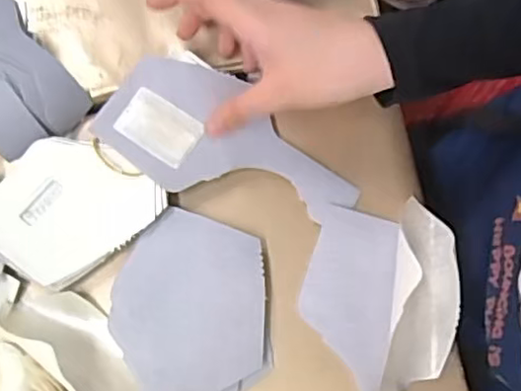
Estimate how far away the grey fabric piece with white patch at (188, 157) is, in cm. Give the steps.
Edges: (131, 74), (319, 220)
Physical span ≈ 16.3 cm
Span in the image = √((319 - 131)² + (220 - 74)²) = 238 px
Focal length ≈ 630 px
Depth = focal length × physical span / span in the image = 630 × 16.3 / 238 = 43.1 cm
